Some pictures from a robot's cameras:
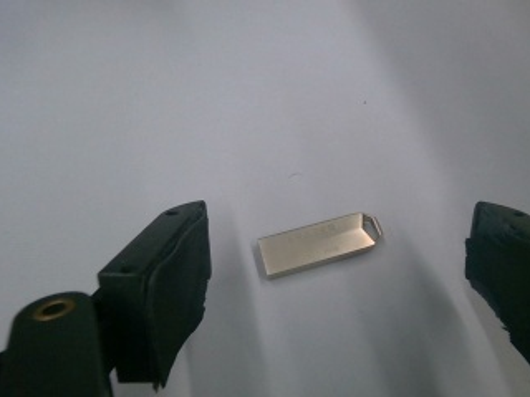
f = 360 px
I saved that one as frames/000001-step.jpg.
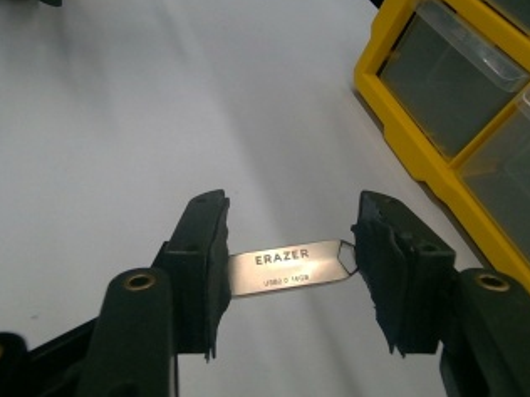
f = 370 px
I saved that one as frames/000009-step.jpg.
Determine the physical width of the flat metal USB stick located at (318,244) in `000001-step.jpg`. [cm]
~1.2 centimeters
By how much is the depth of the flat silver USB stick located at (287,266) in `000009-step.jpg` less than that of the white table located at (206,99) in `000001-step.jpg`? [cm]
5.7 centimeters
